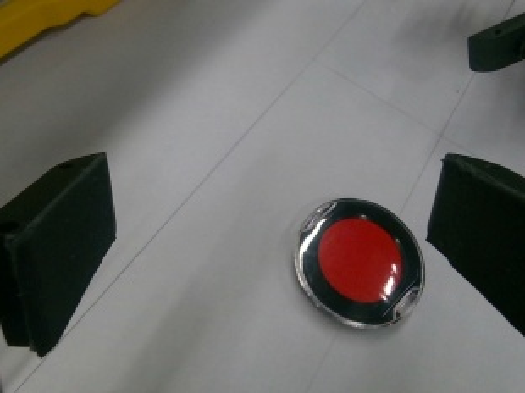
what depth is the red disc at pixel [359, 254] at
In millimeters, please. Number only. 172
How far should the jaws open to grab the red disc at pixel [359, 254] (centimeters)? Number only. 4.0
